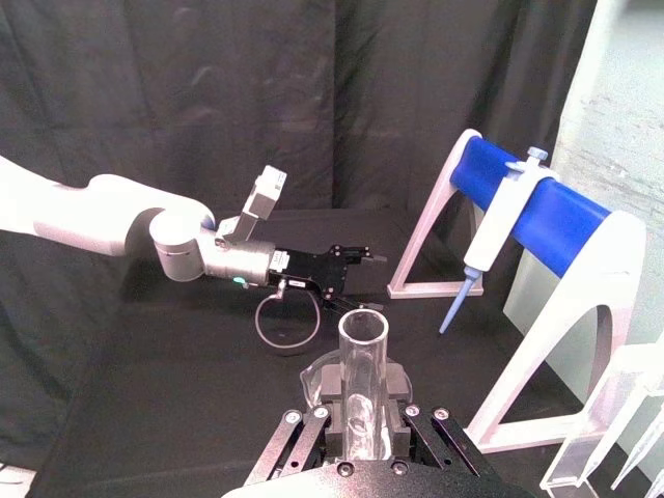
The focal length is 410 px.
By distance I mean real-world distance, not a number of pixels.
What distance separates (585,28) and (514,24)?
0.453ft

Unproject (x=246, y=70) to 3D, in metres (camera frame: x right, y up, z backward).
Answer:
(-0.164, 0.348, -0.787)

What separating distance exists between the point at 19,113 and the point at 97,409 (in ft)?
2.17

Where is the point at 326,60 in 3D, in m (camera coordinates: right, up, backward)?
(-0.010, 0.369, -0.793)

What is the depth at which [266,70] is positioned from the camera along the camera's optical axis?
79.0 cm

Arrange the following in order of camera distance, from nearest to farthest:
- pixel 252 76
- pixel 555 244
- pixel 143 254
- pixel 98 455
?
pixel 555 244 → pixel 98 455 → pixel 143 254 → pixel 252 76

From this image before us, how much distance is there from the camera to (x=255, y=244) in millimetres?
519

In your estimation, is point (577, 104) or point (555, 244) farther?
point (577, 104)

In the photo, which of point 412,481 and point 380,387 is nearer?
point 412,481

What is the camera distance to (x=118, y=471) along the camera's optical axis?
0.40 metres

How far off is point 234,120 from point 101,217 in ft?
1.35

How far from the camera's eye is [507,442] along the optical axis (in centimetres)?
43.9

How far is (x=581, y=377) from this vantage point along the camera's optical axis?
0.88m

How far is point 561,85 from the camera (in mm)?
846

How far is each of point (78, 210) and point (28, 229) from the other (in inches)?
2.72

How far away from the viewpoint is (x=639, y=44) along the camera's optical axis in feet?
2.33

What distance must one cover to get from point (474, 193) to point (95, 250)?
1.594ft

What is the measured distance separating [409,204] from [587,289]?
67.4 cm

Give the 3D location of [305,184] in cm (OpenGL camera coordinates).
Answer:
(-5.8, 14.8, -92.4)

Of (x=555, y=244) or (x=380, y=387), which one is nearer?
(x=380, y=387)

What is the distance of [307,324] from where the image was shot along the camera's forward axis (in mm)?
602

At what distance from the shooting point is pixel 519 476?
0.42 meters

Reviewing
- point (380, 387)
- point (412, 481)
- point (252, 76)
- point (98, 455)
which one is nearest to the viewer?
point (412, 481)
